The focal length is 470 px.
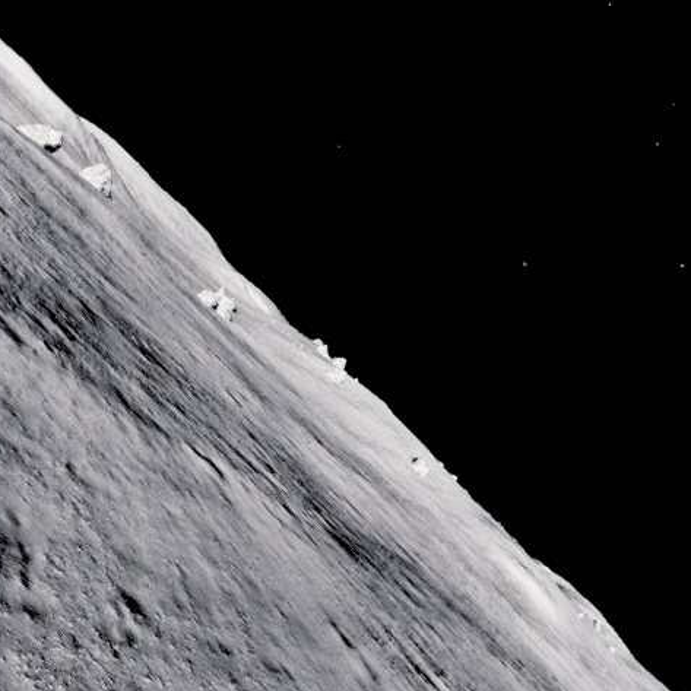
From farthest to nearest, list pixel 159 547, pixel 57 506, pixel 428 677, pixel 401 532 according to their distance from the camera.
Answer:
1. pixel 401 532
2. pixel 428 677
3. pixel 159 547
4. pixel 57 506

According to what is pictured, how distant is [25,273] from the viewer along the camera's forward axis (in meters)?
20.7

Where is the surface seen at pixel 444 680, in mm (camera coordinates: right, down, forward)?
(4083, 13639, 18767)

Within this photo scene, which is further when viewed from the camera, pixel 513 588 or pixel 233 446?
pixel 513 588

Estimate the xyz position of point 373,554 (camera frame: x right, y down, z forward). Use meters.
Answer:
(1.70, 12.30, 27.41)

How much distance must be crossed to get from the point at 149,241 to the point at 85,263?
4949 cm

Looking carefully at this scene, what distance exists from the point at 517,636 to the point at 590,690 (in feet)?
60.8

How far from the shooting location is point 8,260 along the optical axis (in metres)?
20.4

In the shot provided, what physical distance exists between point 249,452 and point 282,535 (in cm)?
725

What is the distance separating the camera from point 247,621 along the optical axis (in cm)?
1143

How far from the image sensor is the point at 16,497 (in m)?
9.10

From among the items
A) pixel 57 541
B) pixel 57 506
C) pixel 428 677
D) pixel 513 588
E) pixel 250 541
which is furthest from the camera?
pixel 513 588

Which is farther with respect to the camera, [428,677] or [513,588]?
[513,588]

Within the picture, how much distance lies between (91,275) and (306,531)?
2148 centimetres

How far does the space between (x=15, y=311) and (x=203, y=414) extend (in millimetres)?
9745

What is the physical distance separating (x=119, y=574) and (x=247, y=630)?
3486mm

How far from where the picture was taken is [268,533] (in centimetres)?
1723

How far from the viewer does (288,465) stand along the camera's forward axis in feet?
97.2

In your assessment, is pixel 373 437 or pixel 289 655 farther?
pixel 373 437

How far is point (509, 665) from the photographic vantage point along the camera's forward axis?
31315 mm

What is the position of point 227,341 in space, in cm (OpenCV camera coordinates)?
(-1419, -48, 5824)

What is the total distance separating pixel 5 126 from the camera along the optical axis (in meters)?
59.4

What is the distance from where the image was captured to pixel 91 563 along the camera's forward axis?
29.9ft
